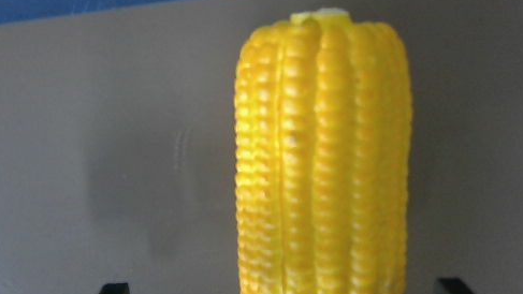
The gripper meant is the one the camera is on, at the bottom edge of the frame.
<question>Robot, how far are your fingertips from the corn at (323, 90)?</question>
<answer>3 in</answer>
